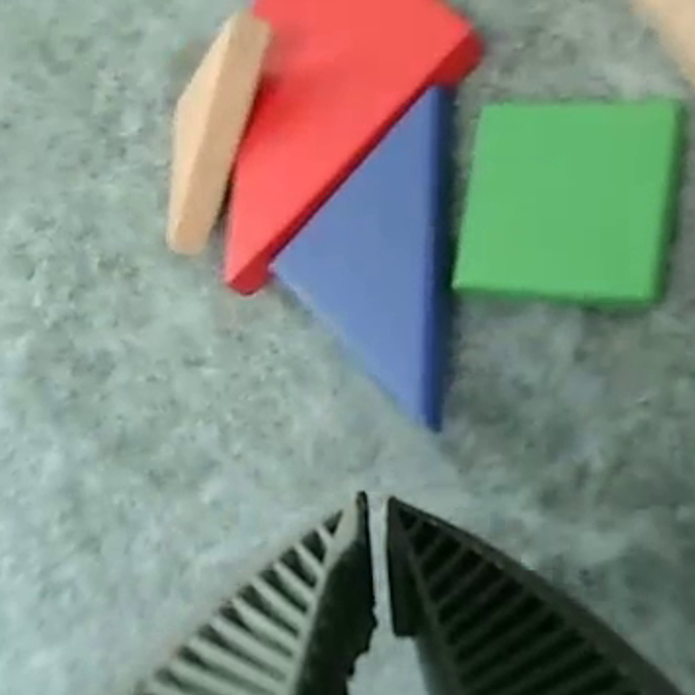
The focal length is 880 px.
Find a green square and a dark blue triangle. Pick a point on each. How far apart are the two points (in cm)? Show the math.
Green square: at (574, 198), depth ~ 14.6 cm
Dark blue triangle: at (379, 264), depth ~ 15.7 cm
Offset across the image ~ 3.5 cm
Depth offset = 15.7 - 14.6 = 1.1 cm
Distance = sqrt(offset across the image**2 + depth offset**2) = sqrt(3.5**2 + 1.1**2) = 3.7 cm
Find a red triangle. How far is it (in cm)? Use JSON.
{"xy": [334, 69], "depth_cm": 16.7}
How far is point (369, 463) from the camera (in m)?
0.158
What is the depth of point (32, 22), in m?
0.208
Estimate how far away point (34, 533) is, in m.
0.177
